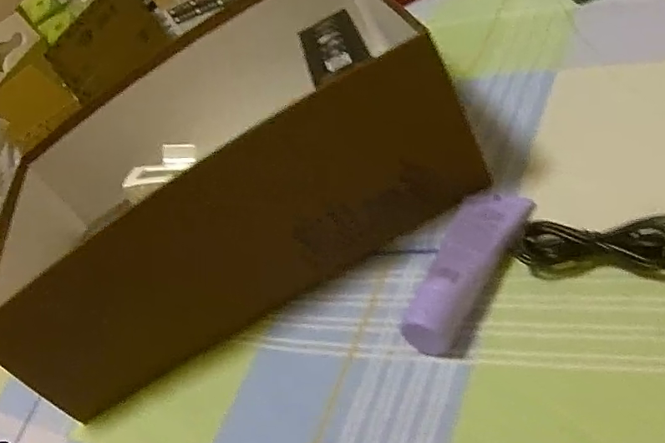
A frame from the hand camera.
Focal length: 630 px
To centre the purple tube, which direction would be counterproductive to pan, right or left?
left
Bucketing x into two bins where bin 0 is the left half, which does the purple tube fall in, column 1 or column 0?
column 1
